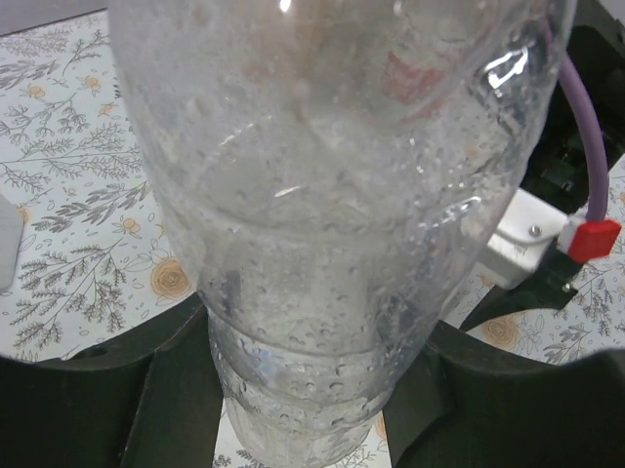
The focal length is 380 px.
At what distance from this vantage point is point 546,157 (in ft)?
0.816

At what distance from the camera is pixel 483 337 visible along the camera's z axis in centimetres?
38.0

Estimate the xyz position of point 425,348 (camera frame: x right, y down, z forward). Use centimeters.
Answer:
(2.6, 2.4, 8.3)

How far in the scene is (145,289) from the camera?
0.346m

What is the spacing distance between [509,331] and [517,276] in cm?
23.0

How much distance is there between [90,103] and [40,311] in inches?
9.30

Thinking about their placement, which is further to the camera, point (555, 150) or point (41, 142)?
point (41, 142)

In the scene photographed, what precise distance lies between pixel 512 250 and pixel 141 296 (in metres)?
0.297

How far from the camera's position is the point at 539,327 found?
15.58 inches

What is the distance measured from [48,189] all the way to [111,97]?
0.131m

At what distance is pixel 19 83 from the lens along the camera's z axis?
0.420 meters

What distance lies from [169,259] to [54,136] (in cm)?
19.0

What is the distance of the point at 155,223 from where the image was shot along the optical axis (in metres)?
0.375

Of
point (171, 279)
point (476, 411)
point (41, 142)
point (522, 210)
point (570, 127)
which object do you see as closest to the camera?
point (476, 411)

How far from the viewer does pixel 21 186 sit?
36.8 cm

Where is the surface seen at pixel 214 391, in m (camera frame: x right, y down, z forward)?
(-0.027, 0.047, 0.115)

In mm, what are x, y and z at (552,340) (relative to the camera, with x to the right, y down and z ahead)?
(255, 107, 391)

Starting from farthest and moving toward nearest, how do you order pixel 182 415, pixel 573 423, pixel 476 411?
pixel 182 415
pixel 476 411
pixel 573 423

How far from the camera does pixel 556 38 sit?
0.205 m

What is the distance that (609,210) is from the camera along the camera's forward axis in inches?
19.20

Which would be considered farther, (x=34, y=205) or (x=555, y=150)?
(x=34, y=205)

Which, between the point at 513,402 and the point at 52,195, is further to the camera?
the point at 52,195
